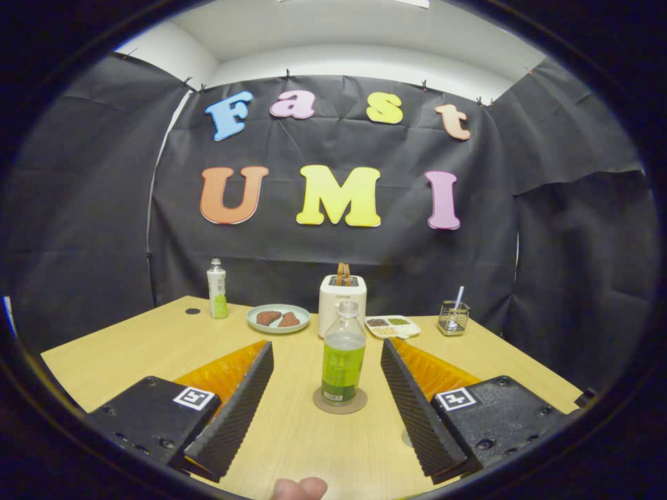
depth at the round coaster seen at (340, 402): 27.9 cm
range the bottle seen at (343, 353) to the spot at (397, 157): 92.6 cm
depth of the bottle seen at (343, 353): 27.5 cm
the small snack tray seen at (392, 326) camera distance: 61.9 cm
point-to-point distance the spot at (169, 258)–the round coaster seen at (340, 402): 93.2 cm
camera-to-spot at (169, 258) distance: 79.4 cm
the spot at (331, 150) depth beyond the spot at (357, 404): 60.6 cm
